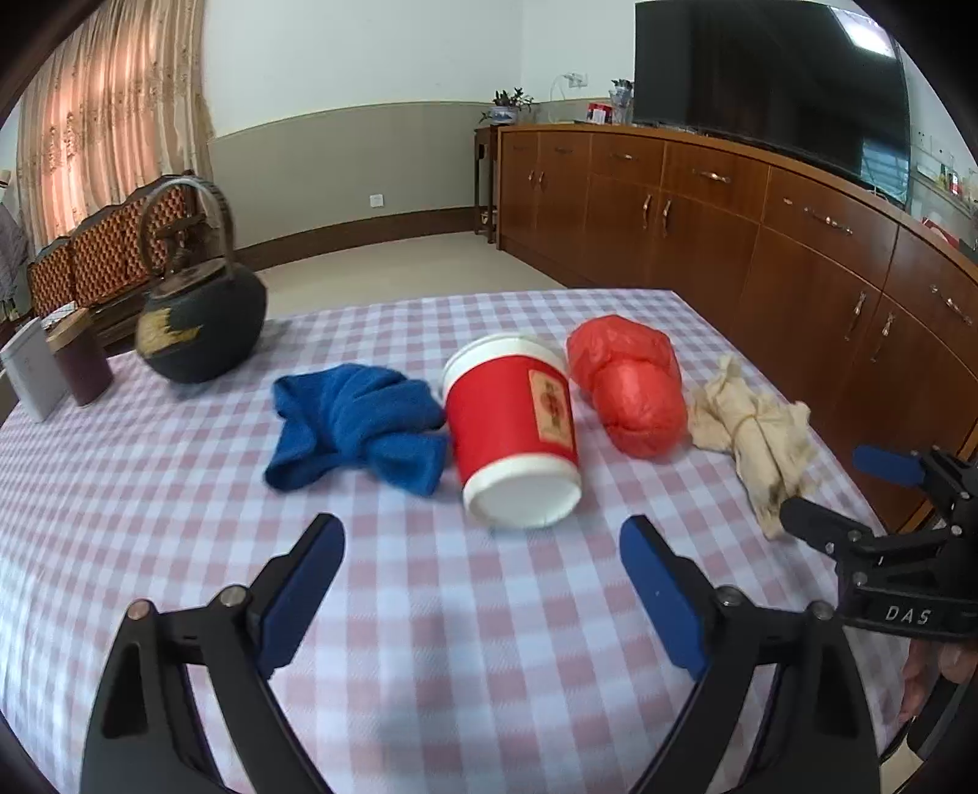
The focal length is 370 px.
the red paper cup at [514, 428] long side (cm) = 9.8
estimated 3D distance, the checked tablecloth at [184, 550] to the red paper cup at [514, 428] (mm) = 200
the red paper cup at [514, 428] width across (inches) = 2.3
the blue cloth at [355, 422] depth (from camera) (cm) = 18.5
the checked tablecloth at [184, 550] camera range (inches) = 6.2
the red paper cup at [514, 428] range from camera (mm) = 156
